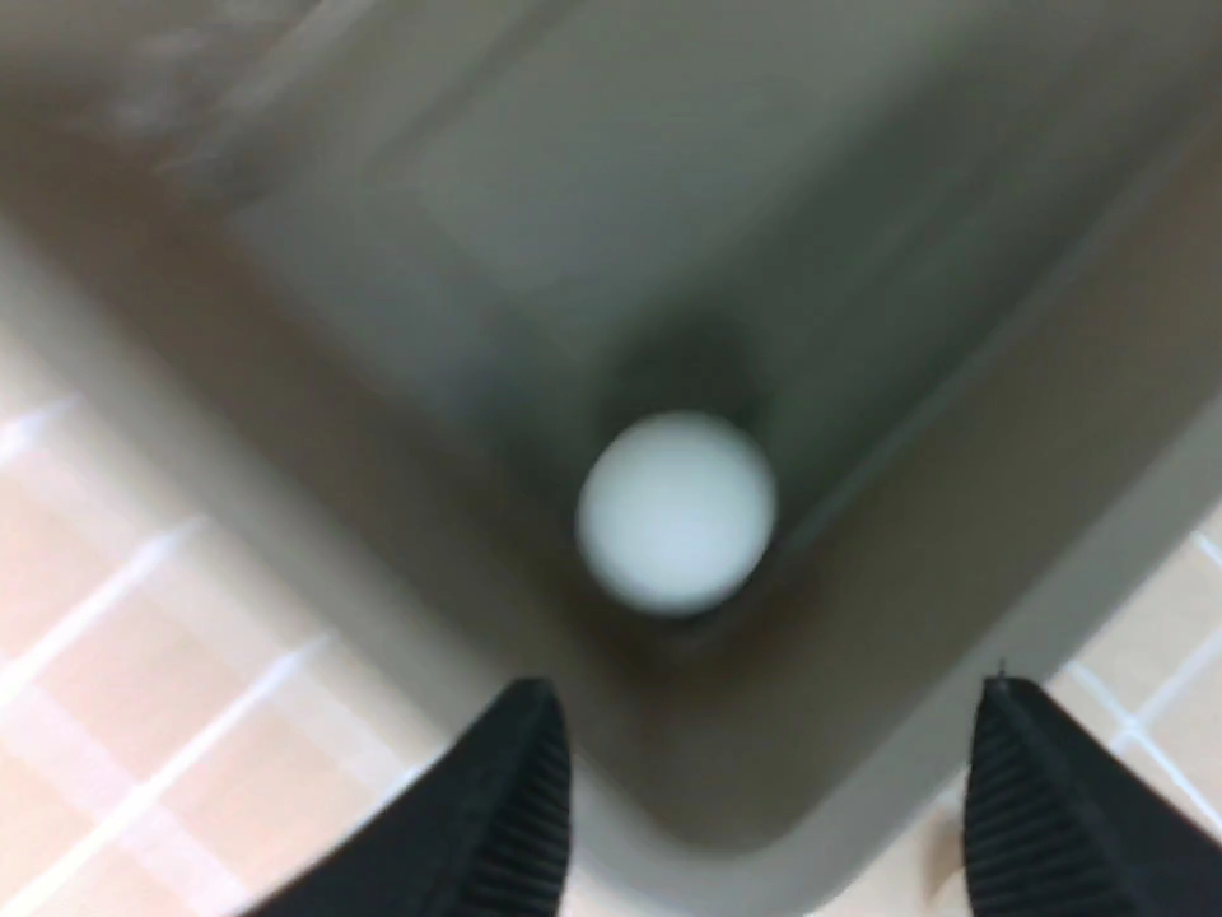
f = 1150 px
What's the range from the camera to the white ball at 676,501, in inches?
9.4 in
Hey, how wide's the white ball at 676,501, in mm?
41 mm
